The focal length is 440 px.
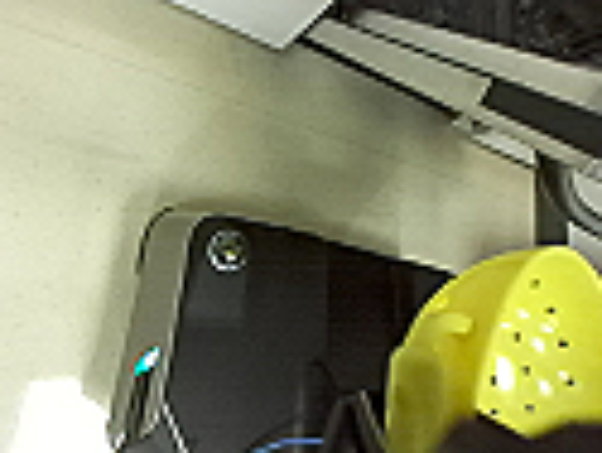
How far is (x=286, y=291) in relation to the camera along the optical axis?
624mm

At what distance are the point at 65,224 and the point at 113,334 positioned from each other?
0.209 metres

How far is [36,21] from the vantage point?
0.791 meters

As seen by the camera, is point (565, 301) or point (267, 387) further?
point (267, 387)

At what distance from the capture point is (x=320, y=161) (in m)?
1.052

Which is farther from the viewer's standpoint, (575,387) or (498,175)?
(498,175)

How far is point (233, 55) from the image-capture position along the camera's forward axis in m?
0.968

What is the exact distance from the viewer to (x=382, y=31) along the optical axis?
65.9 centimetres

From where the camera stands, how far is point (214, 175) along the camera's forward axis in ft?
2.983

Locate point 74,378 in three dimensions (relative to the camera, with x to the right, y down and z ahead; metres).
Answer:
(-0.376, 0.253, 0.747)

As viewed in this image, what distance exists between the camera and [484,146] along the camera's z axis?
4.644 feet

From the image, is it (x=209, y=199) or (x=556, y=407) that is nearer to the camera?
(x=556, y=407)

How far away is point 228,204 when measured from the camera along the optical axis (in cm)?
91.7

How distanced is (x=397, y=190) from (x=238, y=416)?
793 mm

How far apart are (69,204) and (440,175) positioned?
0.964 m

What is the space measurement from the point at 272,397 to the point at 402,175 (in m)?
0.786

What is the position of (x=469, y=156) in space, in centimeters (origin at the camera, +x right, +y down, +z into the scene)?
(53.7, -22.3, 136.6)
